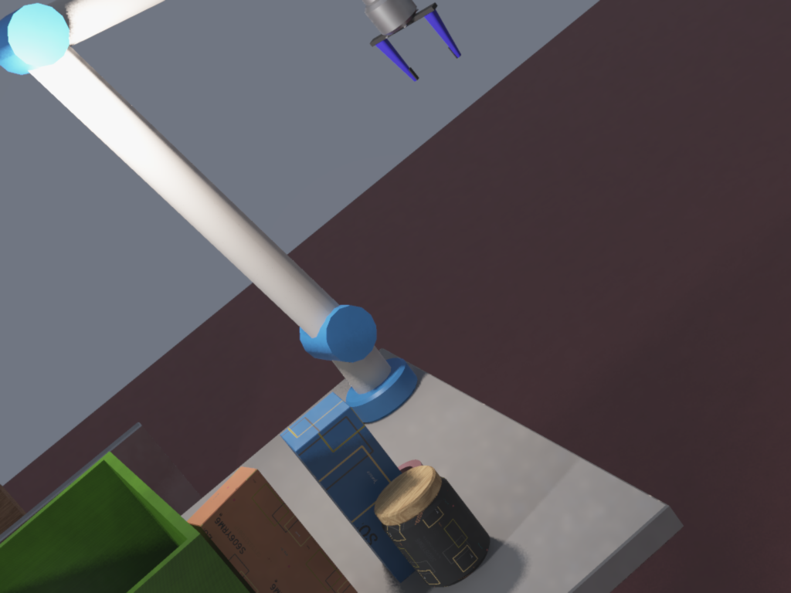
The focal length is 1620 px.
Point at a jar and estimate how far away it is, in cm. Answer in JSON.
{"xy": [432, 526], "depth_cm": 158.3}
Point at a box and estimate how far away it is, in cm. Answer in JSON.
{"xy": [349, 472], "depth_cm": 164.4}
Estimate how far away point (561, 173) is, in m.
5.19
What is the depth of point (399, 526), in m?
1.59
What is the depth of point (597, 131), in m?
5.32
